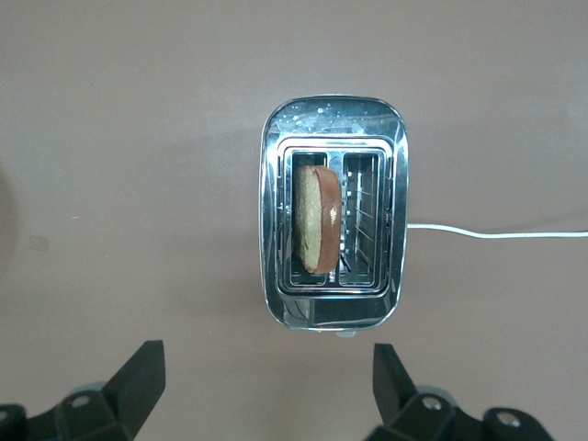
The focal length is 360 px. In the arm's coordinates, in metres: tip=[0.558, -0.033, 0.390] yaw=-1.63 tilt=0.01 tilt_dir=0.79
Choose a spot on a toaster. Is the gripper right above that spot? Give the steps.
Toaster: pixel (334, 310)
Spot straight below the gripper: (286, 257)
Offset right in the image ≈ 0.052 m
Offset up in the image ≈ -0.059 m
Image right, in the arm's axes = (cos(yaw), sin(yaw)) = (cos(-1.63), sin(-1.63)) = (-0.059, -0.998)
Image up, in the arm's axes = (-sin(yaw), cos(yaw)) = (0.998, -0.059)
Move = offset right × image right + offset up × image up = 0.052 × (-0.059, -0.998) + (-0.059) × (0.998, -0.059) = (-0.062, -0.048) m
New position = tip + move = (0.558, -0.033) + (-0.062, -0.048) = (0.496, -0.081) m
Distance to move = √((-0.062)² + (-0.048)²) = 0.078 m
Lined up (within 0.02 m)? 0.078 ≥ 0.02, so no
